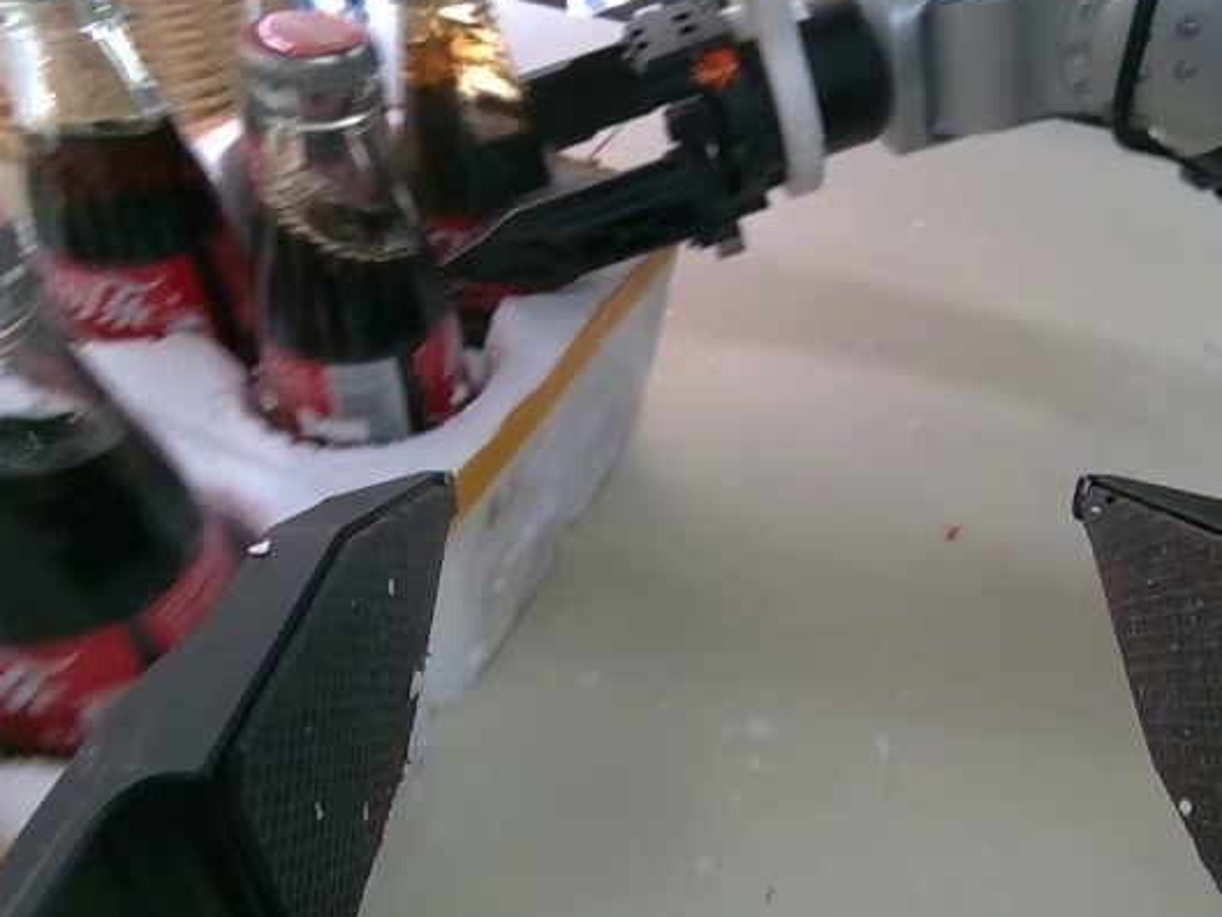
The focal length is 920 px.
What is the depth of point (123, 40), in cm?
22.4
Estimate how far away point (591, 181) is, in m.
0.247
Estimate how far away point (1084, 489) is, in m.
0.104
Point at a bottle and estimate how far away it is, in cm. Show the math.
Pixel: (357, 343)
Edges: (346, 18), (368, 441)
Apparent size = √((368 − 346)² + (441 − 18)²) = 424 px
True size ≈ 9.7 cm
Depth = focal length × true size / apparent size = 920 × 9.7 / 424 = 21.0 cm
